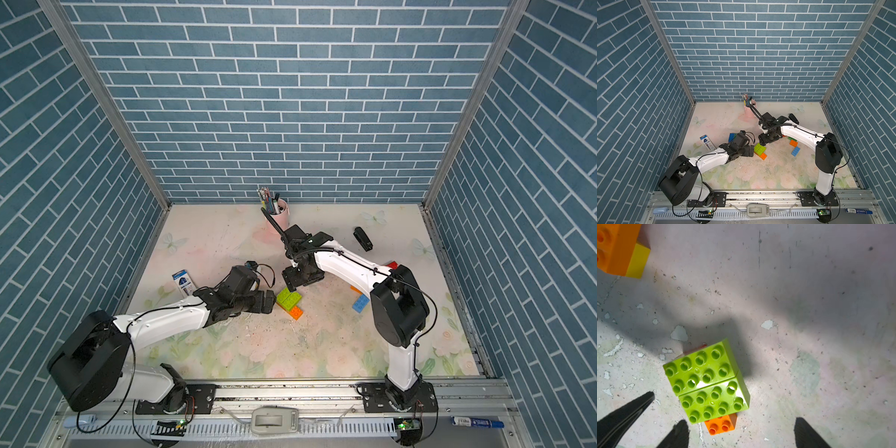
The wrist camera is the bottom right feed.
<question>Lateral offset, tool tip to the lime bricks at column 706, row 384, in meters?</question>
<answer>0.029 m to the left.</answer>
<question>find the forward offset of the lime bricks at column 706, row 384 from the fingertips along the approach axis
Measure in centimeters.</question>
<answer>About 4.2 cm.</answer>
